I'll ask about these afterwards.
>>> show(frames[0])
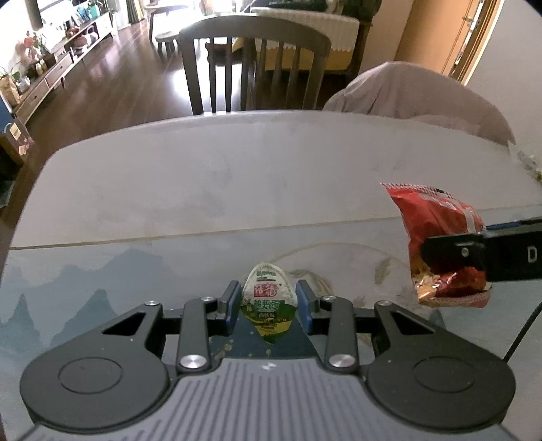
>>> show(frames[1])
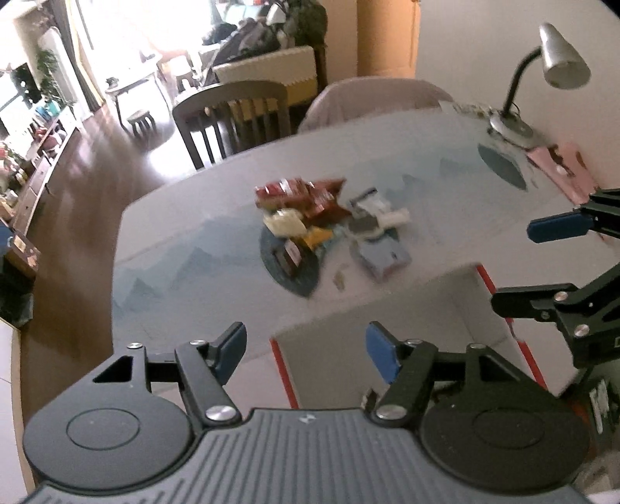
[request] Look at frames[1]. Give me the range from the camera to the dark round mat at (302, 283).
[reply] 46.5 cm
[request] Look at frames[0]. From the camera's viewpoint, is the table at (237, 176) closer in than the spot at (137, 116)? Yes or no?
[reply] yes
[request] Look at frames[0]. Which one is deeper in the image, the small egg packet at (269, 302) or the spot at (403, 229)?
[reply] the spot at (403, 229)
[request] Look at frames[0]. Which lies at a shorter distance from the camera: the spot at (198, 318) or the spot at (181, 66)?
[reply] the spot at (198, 318)
